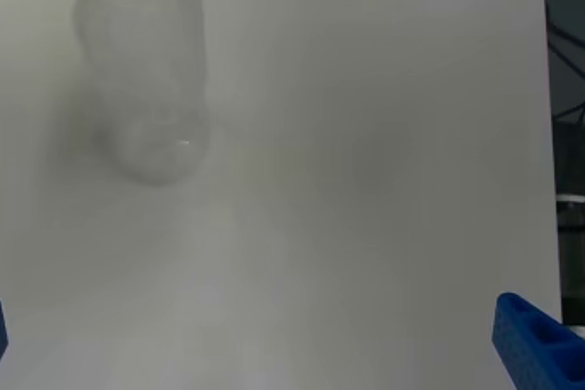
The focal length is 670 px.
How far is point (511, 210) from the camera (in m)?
0.45
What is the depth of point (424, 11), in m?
0.53
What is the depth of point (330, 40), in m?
0.52
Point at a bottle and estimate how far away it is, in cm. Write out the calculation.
Position in the image: (145, 55)
Opposite edges: (84, 54), (204, 47)
Span in pixels = sqrt((204 - 84)**2 + (54 - 47)**2) = 120 px
Physical span ~ 6.3 cm
Depth = focal length * physical span / span in pixels = 670 * 6.3 / 120 = 35.2 cm
